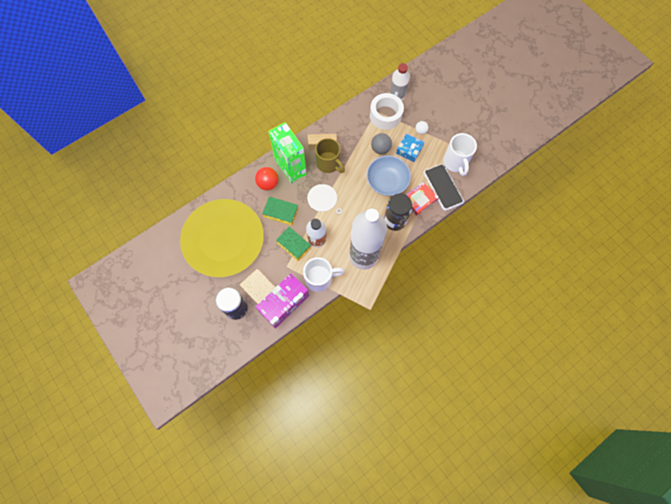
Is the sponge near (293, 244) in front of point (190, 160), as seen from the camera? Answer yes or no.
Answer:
Yes.
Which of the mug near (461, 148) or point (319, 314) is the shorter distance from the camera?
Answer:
The mug near (461, 148).
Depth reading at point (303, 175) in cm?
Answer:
150 centimeters.
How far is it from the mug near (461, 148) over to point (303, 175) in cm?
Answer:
51 centimeters.
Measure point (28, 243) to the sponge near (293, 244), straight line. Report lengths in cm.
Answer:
169 centimeters.
